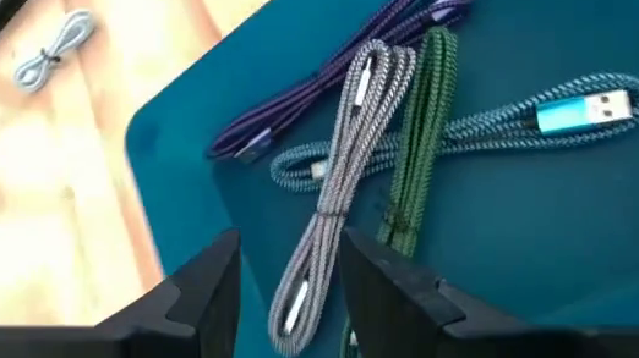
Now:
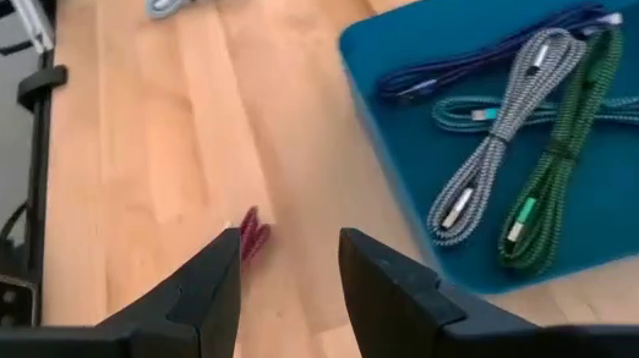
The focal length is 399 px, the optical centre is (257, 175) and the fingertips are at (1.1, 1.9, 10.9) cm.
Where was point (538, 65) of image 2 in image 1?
[359, 102]
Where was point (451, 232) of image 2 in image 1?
[291, 340]
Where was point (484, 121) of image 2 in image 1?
[322, 178]
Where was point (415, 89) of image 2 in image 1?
[251, 145]
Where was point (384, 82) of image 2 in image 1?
[219, 143]
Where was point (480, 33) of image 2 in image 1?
[318, 44]
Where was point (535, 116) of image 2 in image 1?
[376, 161]
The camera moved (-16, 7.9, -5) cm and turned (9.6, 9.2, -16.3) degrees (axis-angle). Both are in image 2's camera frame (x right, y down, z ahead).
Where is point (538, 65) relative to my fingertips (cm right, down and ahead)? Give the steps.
Match in image 1: (359, 102)
Lens distortion: small
With the camera's turn undone = (359, 102) rotated by (-9.6, -9.2, 16.3) degrees = (299, 191)
Shift in x = 299 − 538 = -239 px
Pixels from centre = 299 − 257 = 42 px
Depth = (focal length × move right − pixels from centre × move ahead) / shift = (399 × (-16) − 42 × (-5)) / (-239) = (-6384 − (-210)) / (-239) = -6174 / (-239) = 25.8 cm
Right of the camera ≈ 18.4 cm
Down from the camera ≈ -7.2 cm
From the fingertips = (right, down, depth) − fingertips = (18.4, -7.2, 25.8) − (1.1, 1.9, 10.9) = (17.3, -9.1, 14.9) cm
Is that point where the fingertips would close? no
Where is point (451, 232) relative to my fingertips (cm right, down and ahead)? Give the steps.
Match in image 1: (291, 340)
Lens distortion: small
With the camera's turn undone = (291, 340) rotated by (-9.6, -9.2, 16.3) degrees = (165, 420)
Shift in x = 165 − 451 = -286 px
Pixels from centre = 165 − 257 = -92 px
Depth = (focal length × move right − pixels from centre × move ahead) / shift = (399 × (-16) − (-92) × (-5)) / (-286) = (-6384 − 460) / (-286) = -6844 / (-286) = 23.9 cm
Right of the camera = (x − centre x) × depth / focal length = (451 − 257) × 23.9 / 399 = 11.6 cm
Down from the camera = (y − centre y) × depth / focal length = (232 − 175) × 23.9 / 399 = 3.4 cm
From the fingertips = (right, down, depth) − fingertips = (11.6, 3.4, 23.9) − (1.1, 1.9, 10.9) = (10.5, 1.5, 13.0) cm
Is that point where the fingertips would close? no
